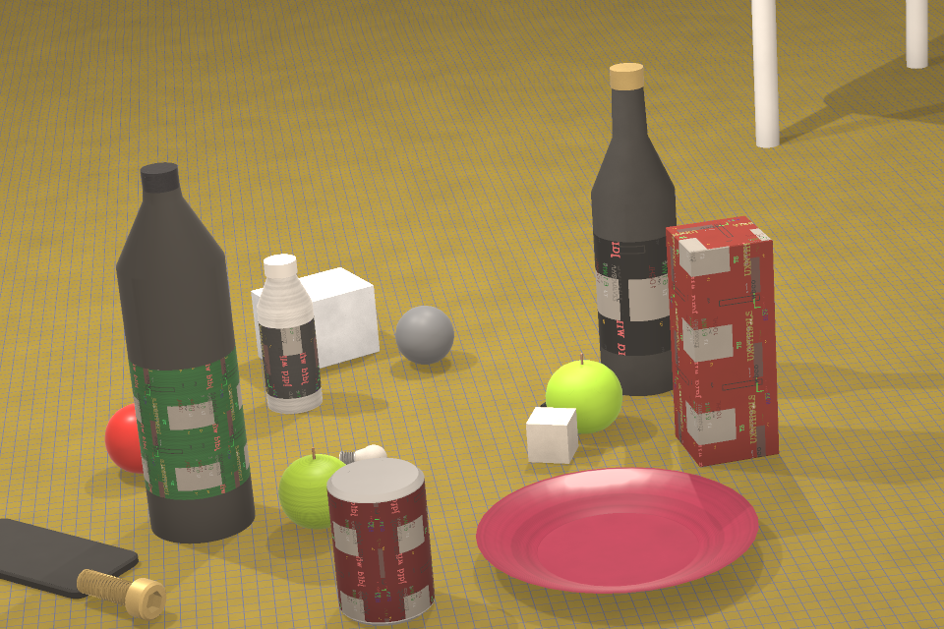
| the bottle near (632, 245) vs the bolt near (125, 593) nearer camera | The bolt |
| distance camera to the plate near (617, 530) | 1.92 m |
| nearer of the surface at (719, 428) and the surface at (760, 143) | The surface at (719, 428) |
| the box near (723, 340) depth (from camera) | 1.99 m |
